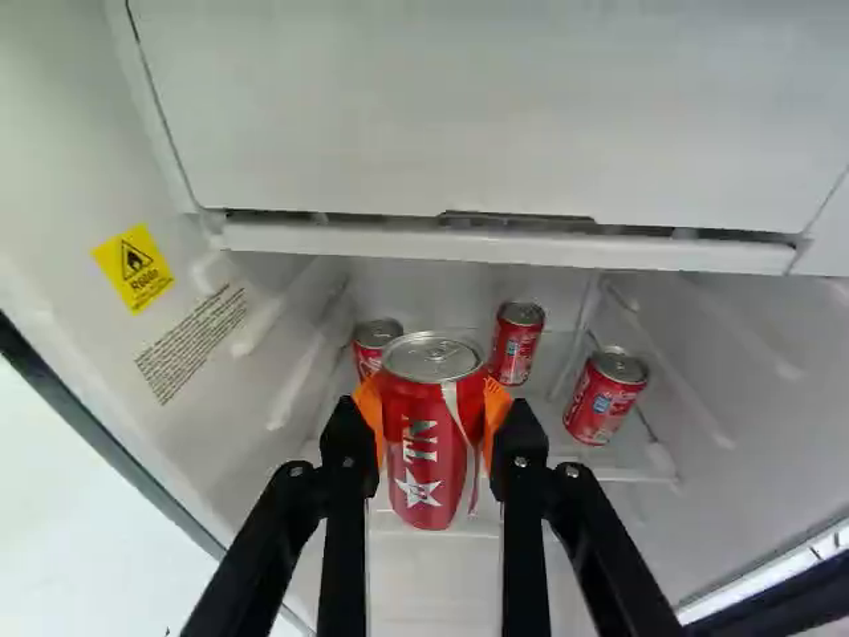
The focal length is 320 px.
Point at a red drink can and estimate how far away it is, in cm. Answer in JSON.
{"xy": [373, 335], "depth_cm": 33.9}
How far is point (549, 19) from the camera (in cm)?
11.5
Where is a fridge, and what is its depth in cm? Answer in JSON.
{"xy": [193, 299], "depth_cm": 17.8}
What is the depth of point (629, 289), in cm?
41.9
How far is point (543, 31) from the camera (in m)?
0.117
